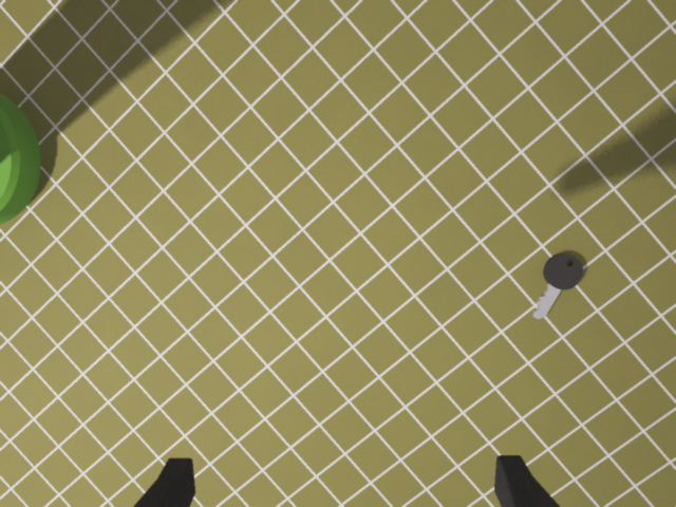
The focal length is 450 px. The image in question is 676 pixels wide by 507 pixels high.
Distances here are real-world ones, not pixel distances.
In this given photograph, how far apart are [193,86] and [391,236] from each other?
0.492 ft

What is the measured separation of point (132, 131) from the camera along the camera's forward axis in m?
0.28

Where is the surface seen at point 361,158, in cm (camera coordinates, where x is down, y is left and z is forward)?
(-5.6, -1.4, 27.0)

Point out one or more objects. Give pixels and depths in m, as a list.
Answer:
- key [558, 280]: 0.263 m

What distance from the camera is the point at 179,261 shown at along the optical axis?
0.29 metres

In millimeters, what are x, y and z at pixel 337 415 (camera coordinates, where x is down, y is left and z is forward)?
(104, 0, 289)

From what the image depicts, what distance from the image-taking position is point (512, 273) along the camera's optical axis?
0.27m

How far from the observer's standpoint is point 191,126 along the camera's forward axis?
27.7cm

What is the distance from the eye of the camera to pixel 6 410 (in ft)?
1.02

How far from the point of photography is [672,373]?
267 mm

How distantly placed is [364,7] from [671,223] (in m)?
0.21

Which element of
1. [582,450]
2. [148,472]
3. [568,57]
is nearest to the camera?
[568,57]

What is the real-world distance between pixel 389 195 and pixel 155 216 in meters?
0.15

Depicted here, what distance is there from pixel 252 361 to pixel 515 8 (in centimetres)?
26.0

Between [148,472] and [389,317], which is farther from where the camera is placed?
[148,472]

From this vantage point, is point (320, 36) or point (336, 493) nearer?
point (320, 36)

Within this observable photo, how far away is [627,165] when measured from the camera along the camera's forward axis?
256 millimetres

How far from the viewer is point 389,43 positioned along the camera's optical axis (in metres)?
0.26
